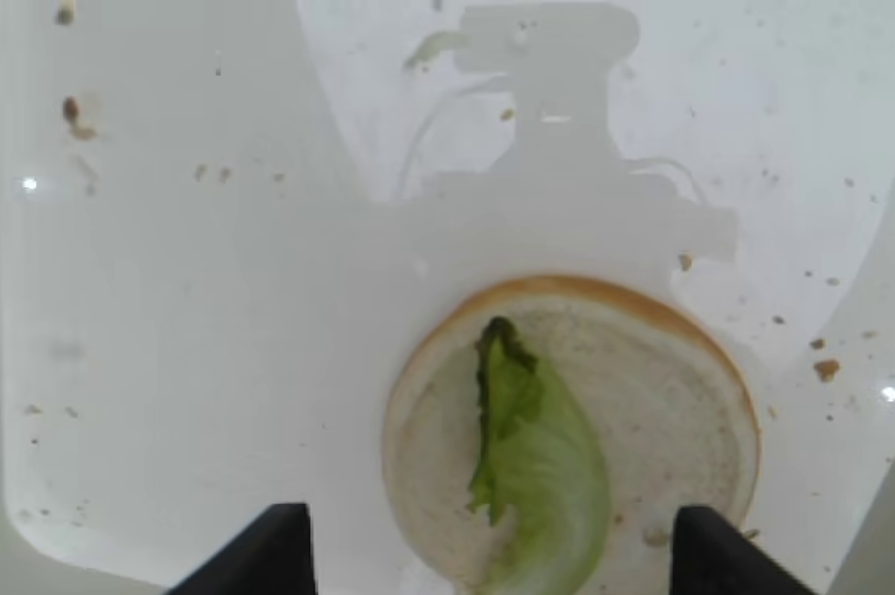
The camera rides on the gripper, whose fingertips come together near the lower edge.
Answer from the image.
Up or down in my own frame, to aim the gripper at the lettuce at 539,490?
It's down.

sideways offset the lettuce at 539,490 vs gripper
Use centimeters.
Best guess: 1.2 cm right.

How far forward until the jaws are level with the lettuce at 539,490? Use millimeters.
The lettuce at 539,490: 65 mm.

